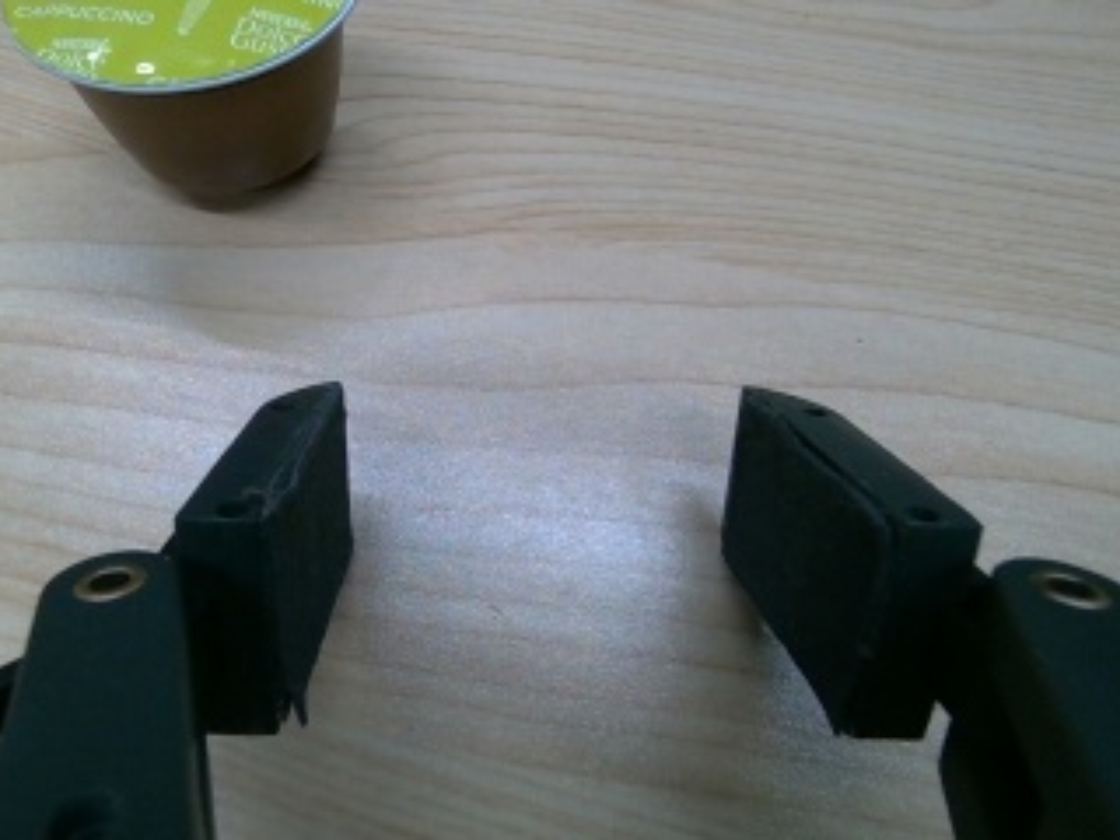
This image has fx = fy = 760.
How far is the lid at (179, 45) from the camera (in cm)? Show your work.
Physical size ≈ 4.1 cm
Edges: (19, 45), (313, 45)
Apparent size = 313 - 19 = 294 px
Distance from the camera = focal length · physical size / apparent size = 760 · 4.1 / 294 = 10.6 cm
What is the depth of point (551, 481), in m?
0.112
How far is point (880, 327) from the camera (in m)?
0.127
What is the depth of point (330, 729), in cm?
9.5
